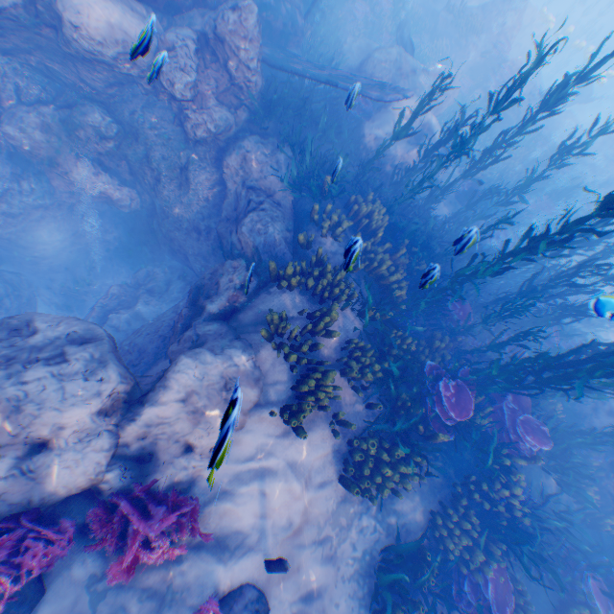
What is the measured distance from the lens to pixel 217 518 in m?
5.29

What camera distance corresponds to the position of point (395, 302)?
8578 mm

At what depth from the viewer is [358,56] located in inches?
578

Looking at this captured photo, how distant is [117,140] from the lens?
955 cm

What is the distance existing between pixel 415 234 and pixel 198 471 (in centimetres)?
905

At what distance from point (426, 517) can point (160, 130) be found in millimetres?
13028

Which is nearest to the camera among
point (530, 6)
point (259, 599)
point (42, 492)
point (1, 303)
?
point (42, 492)

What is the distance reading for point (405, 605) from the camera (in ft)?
21.0

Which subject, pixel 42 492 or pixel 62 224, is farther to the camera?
pixel 62 224

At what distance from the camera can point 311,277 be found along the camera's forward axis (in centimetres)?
700

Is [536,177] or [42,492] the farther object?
[536,177]

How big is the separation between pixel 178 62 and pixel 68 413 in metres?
8.28

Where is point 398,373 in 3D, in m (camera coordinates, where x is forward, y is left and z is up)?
(7.89, -2.36, -1.71)

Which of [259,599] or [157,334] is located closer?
[259,599]

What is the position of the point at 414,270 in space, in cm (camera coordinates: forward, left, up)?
(911, -320, 110)

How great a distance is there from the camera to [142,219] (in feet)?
40.1

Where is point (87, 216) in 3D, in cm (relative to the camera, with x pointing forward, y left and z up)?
(1235, 882, 365)

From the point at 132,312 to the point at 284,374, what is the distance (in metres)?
7.69

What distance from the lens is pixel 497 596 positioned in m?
6.40

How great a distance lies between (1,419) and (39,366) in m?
0.88

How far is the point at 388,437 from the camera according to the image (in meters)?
7.24

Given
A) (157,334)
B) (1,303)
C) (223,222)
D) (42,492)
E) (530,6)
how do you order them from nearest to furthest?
(42,492)
(157,334)
(223,222)
(1,303)
(530,6)

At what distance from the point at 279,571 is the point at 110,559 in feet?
9.10
